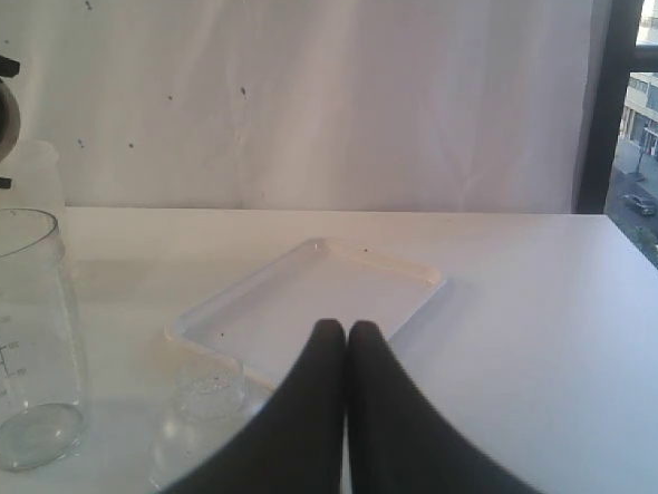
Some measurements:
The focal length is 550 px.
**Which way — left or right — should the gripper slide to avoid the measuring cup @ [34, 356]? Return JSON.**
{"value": "right"}

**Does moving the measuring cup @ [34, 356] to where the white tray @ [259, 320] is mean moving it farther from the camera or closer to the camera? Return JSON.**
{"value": "farther"}

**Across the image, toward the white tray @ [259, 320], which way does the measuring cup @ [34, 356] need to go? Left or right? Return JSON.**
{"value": "right"}

